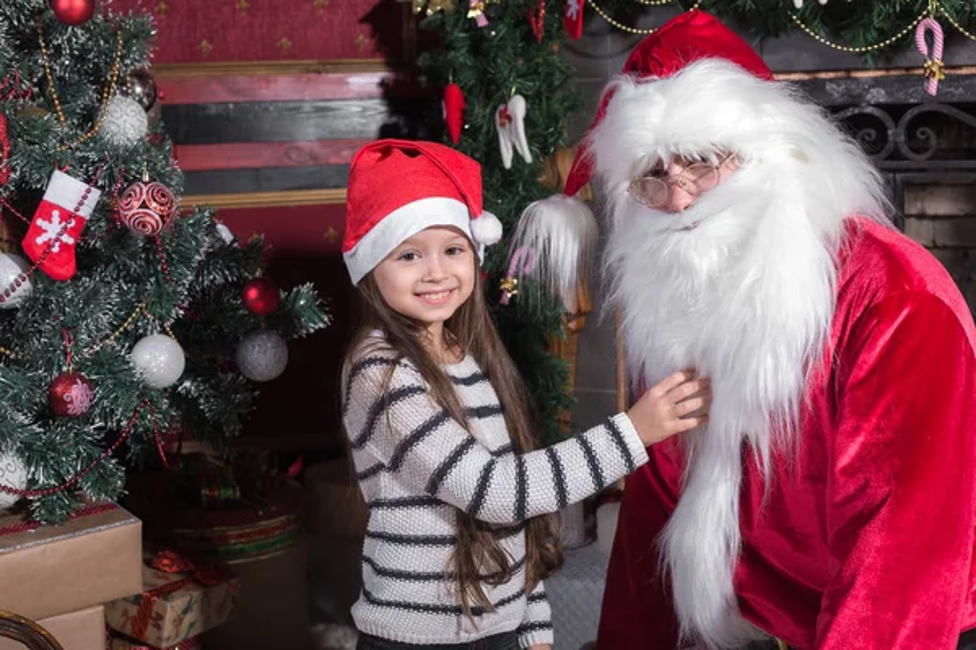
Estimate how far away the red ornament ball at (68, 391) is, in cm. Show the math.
Endpoints: (47, 394), (94, 394)
Physical size: about 8.0 cm
Size in the image = 94 - 47 = 47 px
Focal length: about 1150 px
Distance = focal length * physical size / size in the image = 1150 * 8.0 / 47 = 195.7 cm
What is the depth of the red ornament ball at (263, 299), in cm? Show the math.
Endpoints: (241, 296), (280, 296)
Physical size: about 7.8 cm
Size in the image = 280 - 241 = 39 px
Distance = focal length * physical size / size in the image = 1150 * 7.8 / 39 = 230.0 cm
